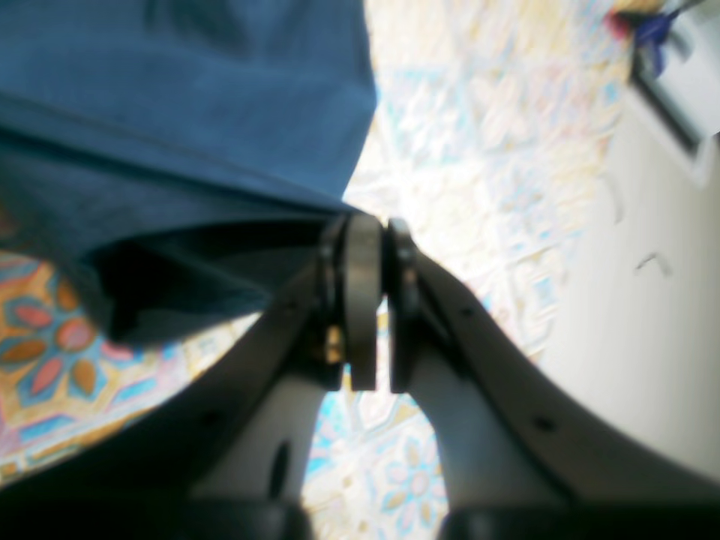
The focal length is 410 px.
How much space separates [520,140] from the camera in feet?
1.305

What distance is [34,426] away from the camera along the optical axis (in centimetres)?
21.2

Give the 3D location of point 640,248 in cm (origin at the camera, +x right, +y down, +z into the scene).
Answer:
(33.5, -2.5, 47.6)

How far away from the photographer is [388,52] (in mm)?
337

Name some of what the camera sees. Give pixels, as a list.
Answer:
- t-shirt [119, 112]

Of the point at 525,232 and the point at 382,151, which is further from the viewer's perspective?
the point at 525,232

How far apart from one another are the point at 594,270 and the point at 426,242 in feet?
0.722

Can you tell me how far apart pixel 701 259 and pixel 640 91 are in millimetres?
244

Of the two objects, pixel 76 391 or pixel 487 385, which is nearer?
pixel 487 385

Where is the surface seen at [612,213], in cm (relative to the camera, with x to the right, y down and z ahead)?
(28.8, -6.4, 45.7)

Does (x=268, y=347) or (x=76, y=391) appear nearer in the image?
(x=268, y=347)

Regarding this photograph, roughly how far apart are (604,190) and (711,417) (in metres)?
0.347

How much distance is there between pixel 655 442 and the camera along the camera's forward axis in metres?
0.454

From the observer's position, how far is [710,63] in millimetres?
532

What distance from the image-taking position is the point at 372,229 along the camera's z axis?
10.8cm

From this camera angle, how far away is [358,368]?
9.8cm

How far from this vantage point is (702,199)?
0.562 meters

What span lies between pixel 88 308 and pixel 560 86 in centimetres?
47.1
